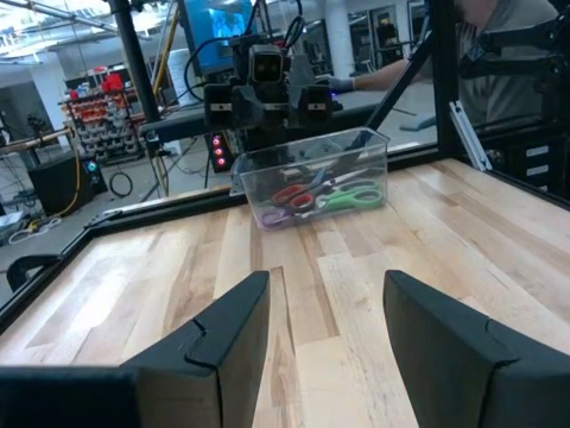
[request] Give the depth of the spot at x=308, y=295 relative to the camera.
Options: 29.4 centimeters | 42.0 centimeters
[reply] 42.0 centimeters
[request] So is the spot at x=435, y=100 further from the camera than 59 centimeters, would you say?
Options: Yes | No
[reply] Yes
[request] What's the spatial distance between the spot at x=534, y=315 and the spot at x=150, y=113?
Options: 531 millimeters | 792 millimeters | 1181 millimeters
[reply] 1181 millimeters
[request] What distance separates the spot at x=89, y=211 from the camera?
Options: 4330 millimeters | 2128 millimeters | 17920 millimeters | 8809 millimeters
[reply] 4330 millimeters
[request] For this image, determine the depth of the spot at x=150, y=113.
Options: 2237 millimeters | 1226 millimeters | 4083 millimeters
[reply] 1226 millimeters
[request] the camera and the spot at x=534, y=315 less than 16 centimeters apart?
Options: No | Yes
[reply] No
